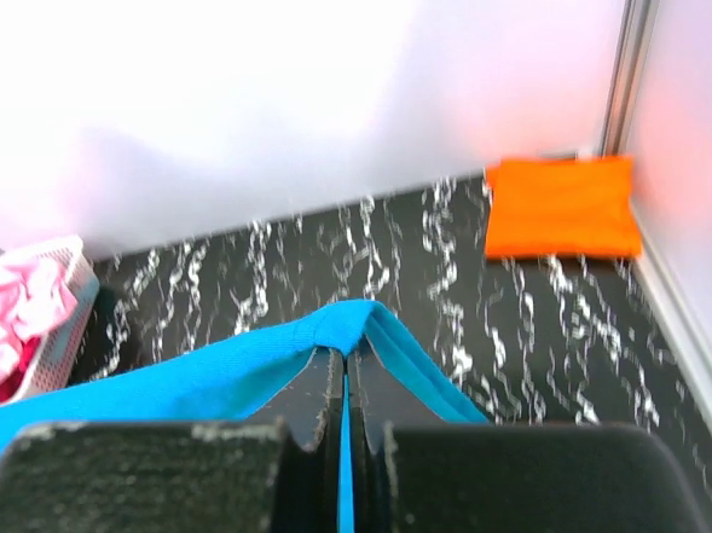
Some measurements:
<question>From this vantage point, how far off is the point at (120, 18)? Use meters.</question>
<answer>0.611</answer>
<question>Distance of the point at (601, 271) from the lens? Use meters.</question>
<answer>0.683</answer>
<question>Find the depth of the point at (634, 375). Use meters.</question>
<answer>0.588</answer>
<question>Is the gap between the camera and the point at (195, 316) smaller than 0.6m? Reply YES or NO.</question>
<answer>NO.</answer>
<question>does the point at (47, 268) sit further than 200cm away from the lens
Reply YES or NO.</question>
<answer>NO.</answer>
